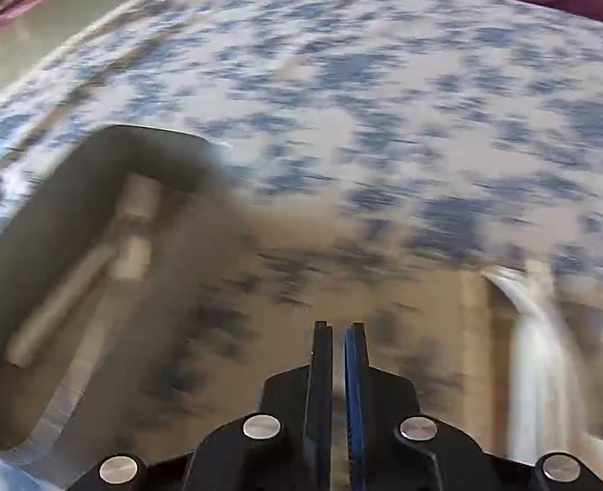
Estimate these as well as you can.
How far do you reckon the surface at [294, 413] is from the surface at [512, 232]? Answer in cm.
I'd say 22.3 centimeters.
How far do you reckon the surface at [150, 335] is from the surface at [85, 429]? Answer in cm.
I'd say 5.7 centimeters.
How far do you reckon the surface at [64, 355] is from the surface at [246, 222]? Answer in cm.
I'd say 14.2 centimeters.
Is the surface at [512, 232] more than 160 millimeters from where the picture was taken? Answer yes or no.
Yes
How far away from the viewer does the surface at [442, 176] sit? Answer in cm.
Around 30.1 centimeters.
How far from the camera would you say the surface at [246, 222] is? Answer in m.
That's 0.291 meters.
